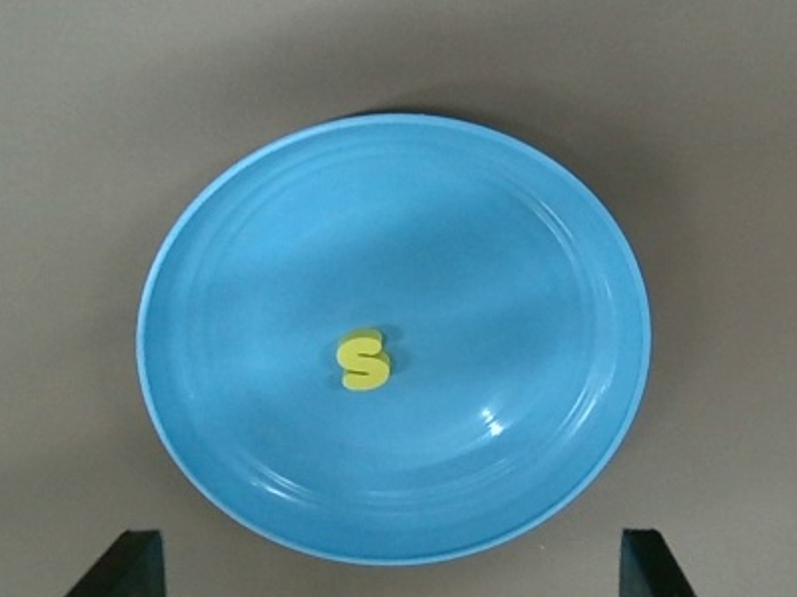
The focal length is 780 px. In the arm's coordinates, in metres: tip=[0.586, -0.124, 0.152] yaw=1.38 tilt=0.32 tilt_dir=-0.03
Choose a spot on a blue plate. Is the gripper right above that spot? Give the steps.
Blue plate: pixel (426, 230)
Going straight down, the gripper lands at: (394, 262)
Error right in the image ≈ 0.013 m
Error up in the image ≈ 0.013 m
Image right, in the arm's axes = (cos(yaw), sin(yaw)) = (cos(1.38), sin(1.38)) = (0.190, 0.982)
Image up, in the arm's axes = (-sin(yaw), cos(yaw)) = (-0.982, 0.190)
Move = error right · image right + error up · image up = 0.013 · (0.190, 0.982) + 0.013 · (-0.982, 0.190) = (-0.010, 0.015) m
Goal = tip + move = (0.586, -0.124) + (-0.010, 0.015) = (0.576, -0.109) m
Length of the move = √((-0.010)² + 0.015²) = 0.018 m
Lined up (within 0.02 m)? 0.018 < 0.02, so yes
